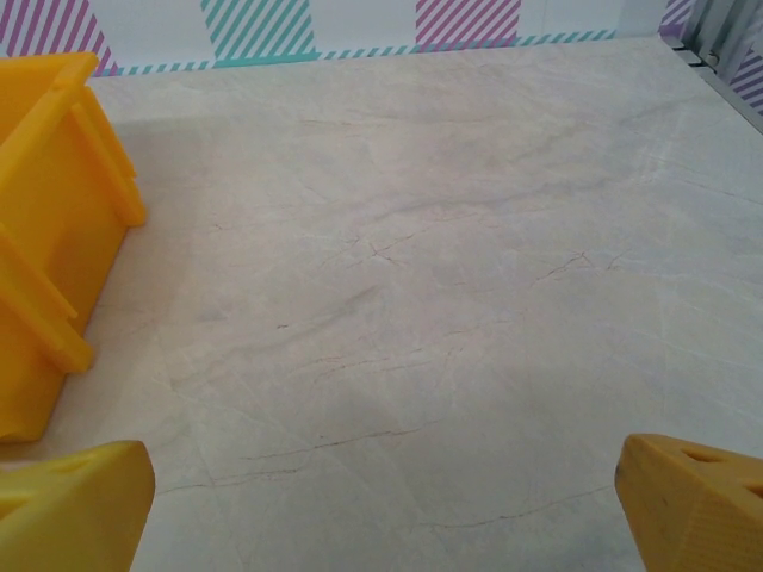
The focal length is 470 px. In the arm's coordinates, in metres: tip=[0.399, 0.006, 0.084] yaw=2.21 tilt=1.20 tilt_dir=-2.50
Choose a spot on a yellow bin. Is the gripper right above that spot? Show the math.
Yellow bin: at (69, 199)
Where the gripper would land: (391, 554)
Error right in the picture ~ -0.136 m
Error up in the picture ~ 0.129 m
Picture right, in the arm's axes = (cos(yaw), sin(yaw)) = (cos(2.21), sin(2.21)) = (-0.597, 0.803)
Picture up, in the arm's axes = (-sin(yaw), cos(yaw)) = (-0.803, -0.597)
Move = error right * picture right + error up * picture up = -0.136 * (-0.597, 0.803) + 0.129 * (-0.803, -0.597) = (-0.022, -0.186) m
New position = tip + move = (0.399, 0.006) + (-0.022, -0.186) = (0.377, -0.180) m
Distance to move = sqrt((-0.022)**2 + (-0.186)**2) = 0.187 m
Lined up (within 0.02 m)? 0.187 >= 0.02, so no
